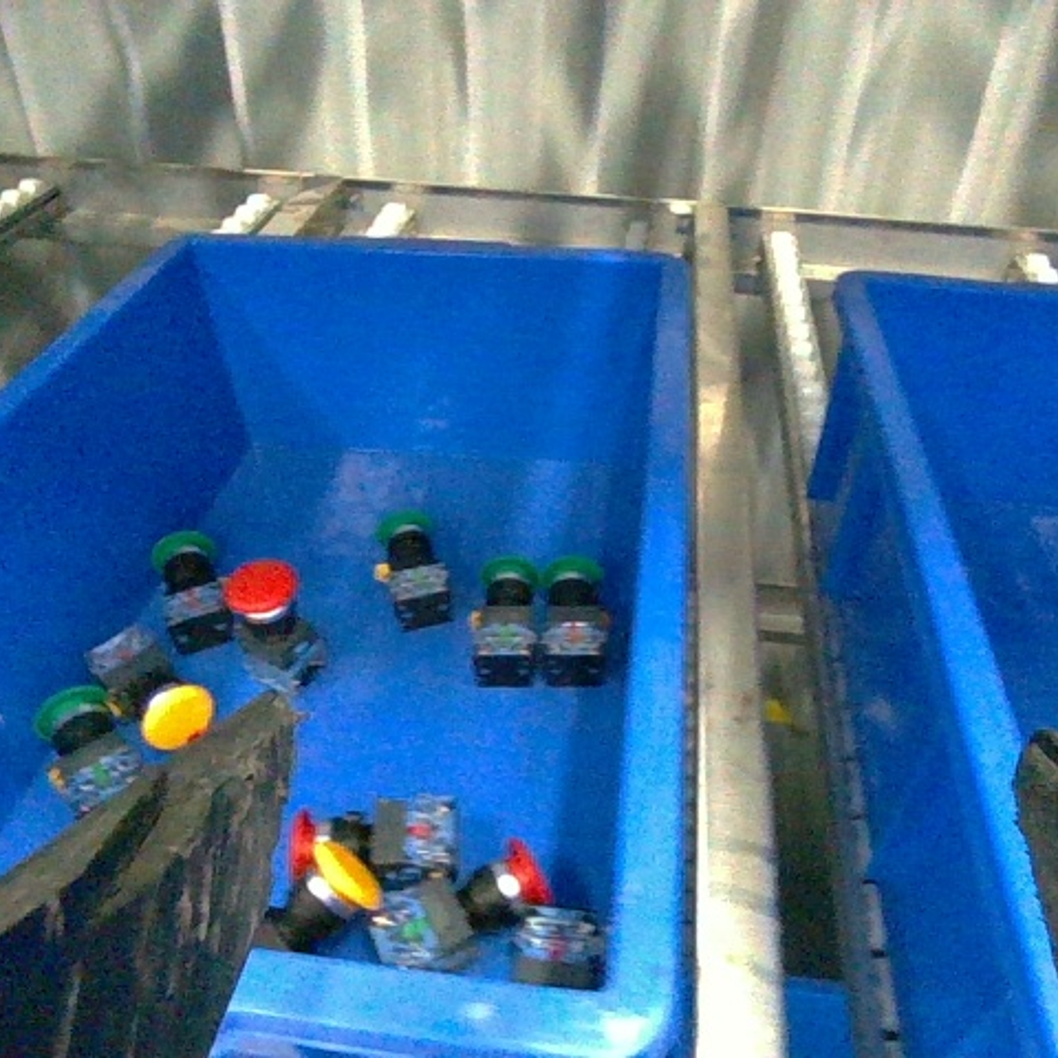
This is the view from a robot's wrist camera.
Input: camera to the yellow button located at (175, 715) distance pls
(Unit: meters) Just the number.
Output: 0.47
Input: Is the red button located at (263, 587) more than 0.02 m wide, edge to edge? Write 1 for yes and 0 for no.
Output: 1
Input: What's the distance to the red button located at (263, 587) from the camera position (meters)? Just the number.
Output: 0.51
